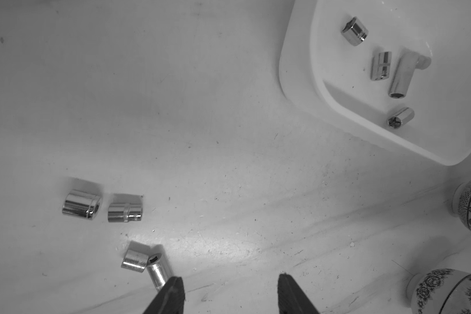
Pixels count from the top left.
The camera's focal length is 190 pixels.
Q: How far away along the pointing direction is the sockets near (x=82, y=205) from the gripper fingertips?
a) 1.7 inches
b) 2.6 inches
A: b
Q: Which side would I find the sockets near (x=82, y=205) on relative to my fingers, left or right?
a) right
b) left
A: b
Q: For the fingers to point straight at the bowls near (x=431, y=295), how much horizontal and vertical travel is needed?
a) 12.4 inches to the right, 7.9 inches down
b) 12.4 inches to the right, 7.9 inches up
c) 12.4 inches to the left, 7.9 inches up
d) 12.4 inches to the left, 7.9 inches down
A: a
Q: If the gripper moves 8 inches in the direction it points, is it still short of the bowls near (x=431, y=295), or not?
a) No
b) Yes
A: a
